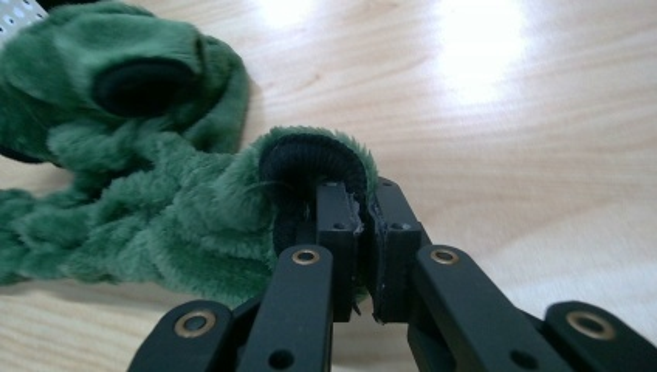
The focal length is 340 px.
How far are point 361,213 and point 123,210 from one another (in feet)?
0.487

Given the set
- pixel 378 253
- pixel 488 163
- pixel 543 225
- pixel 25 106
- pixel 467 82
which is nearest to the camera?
pixel 378 253

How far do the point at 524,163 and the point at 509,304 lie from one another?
0.096 metres

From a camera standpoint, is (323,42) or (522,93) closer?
(522,93)

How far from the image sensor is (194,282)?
0.131 metres

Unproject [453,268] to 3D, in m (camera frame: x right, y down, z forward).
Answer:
(0.025, 0.017, 0.068)

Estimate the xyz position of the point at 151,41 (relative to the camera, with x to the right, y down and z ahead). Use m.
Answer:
(-0.091, -0.075, 0.172)

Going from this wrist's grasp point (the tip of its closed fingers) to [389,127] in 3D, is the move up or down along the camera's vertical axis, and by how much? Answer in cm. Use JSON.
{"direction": "up", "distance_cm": 3.5}

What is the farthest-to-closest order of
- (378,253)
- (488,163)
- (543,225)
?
(488,163) → (543,225) → (378,253)

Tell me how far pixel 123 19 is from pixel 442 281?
0.196 metres

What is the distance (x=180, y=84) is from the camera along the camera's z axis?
0.183m

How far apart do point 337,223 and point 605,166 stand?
11.1cm

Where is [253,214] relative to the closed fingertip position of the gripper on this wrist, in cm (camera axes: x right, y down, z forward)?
(-3.4, 0.3, 0.3)

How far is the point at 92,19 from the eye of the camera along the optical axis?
169 millimetres

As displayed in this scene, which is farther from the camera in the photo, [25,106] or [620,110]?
[25,106]

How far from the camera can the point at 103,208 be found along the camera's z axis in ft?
0.593

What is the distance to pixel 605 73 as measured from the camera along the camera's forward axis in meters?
0.146

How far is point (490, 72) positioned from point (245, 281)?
0.151 metres

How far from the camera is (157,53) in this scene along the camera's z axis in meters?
0.169

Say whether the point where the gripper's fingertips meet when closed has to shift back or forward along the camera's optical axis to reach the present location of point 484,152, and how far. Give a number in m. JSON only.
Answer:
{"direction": "forward", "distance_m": 0.031}

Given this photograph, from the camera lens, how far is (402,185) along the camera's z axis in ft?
0.484

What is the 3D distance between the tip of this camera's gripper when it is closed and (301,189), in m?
0.019

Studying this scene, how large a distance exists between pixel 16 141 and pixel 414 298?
247 mm

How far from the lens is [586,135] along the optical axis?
133 millimetres

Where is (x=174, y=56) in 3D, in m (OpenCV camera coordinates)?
(-0.079, -0.066, 0.172)

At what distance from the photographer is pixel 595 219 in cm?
11.5
